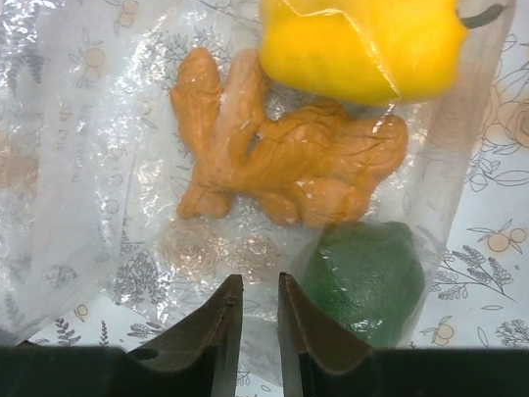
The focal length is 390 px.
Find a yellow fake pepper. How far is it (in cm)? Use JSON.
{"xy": [361, 48], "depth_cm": 14.7}
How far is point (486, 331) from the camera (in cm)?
22.4
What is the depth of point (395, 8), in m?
0.143
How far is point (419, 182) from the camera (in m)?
0.217
